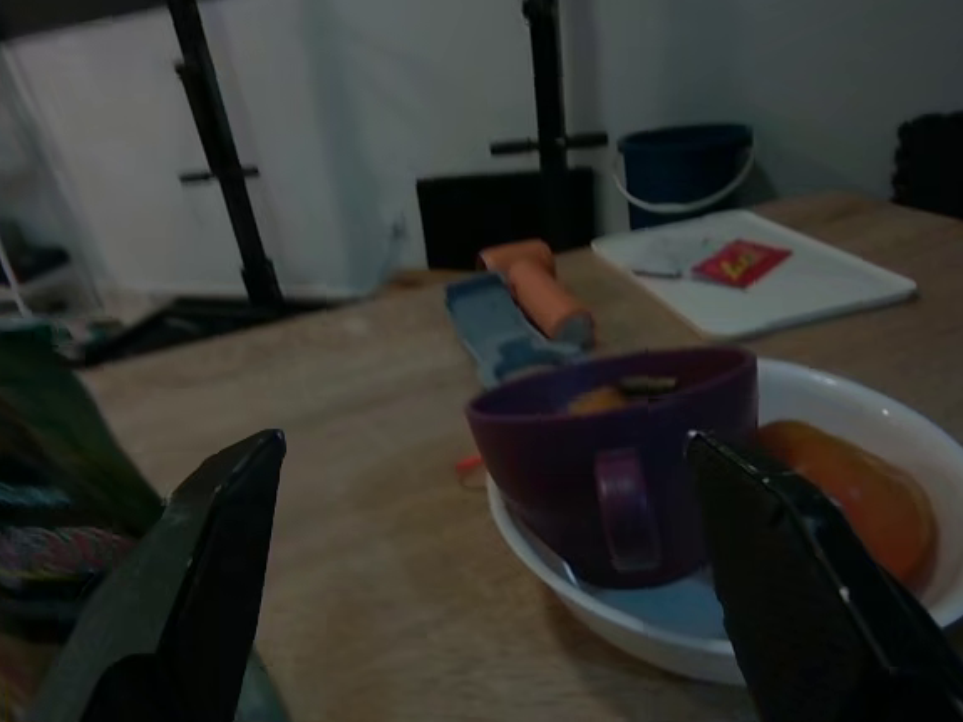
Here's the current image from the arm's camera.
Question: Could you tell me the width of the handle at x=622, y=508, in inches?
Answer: 0.5in.

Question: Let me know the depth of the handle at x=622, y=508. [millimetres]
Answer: 173mm.

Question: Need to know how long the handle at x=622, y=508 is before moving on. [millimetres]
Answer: 33mm.

